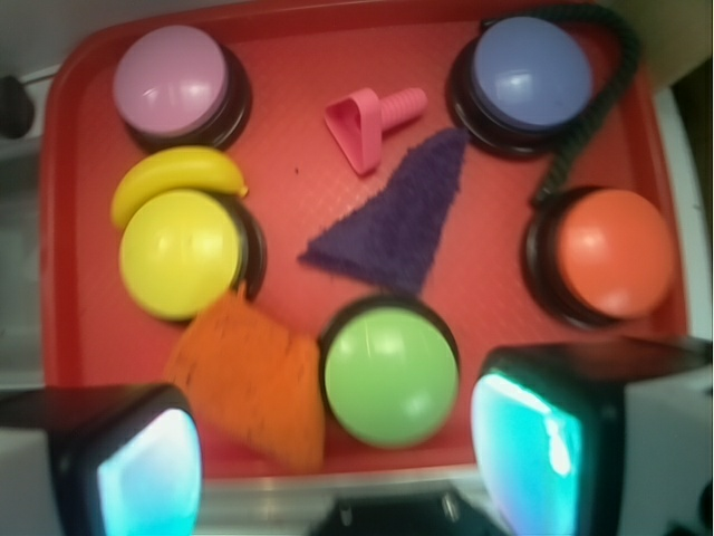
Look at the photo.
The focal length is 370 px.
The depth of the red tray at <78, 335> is two hundred thirty-two millimetres.
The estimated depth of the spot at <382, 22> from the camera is two hundred forty-two millimetres.
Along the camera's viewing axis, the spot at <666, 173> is two hundred twenty-one millimetres out.
